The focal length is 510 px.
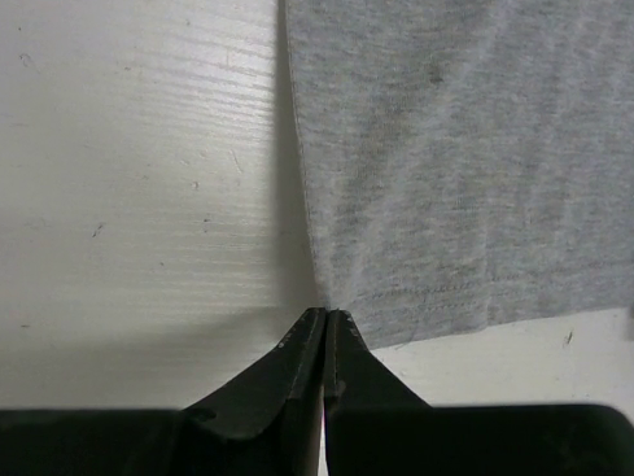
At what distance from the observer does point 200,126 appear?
151 millimetres

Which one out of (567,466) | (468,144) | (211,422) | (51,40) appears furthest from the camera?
(468,144)

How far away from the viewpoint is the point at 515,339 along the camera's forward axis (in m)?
0.208

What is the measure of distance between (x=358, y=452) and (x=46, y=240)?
132 mm

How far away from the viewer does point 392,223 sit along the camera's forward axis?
0.174m

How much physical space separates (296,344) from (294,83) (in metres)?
0.086

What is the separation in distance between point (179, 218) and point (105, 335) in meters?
0.040

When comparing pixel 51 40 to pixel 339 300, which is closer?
pixel 51 40

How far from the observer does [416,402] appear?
0.259 ft

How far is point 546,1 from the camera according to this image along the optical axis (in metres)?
0.193

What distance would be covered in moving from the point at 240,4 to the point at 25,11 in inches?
2.18

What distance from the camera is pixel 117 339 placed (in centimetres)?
14.8

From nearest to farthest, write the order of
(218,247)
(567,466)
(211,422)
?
(567,466) < (211,422) < (218,247)

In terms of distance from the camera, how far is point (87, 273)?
0.471 feet

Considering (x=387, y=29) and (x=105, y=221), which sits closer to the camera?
(x=105, y=221)

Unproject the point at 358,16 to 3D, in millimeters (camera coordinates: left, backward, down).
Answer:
(-13, -165, -71)

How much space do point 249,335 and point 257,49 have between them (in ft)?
0.288

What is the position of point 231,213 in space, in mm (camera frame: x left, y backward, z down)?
(26, -157, -7)

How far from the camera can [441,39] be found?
175 millimetres

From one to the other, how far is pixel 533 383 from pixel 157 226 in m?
0.170

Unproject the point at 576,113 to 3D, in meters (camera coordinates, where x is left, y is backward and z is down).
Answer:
(-0.107, -0.205, -0.051)

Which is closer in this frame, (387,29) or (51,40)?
(51,40)

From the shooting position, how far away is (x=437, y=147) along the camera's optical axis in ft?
0.589
